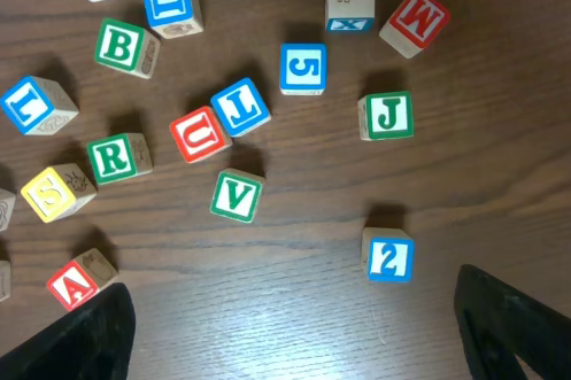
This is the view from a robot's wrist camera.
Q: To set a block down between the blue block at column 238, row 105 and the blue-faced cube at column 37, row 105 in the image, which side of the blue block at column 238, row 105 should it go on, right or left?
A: Left.
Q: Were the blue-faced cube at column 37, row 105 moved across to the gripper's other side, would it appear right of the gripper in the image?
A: Yes.
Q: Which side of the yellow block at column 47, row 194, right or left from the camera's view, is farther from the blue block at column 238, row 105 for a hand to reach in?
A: Left.
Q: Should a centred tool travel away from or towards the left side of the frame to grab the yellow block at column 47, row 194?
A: Towards.
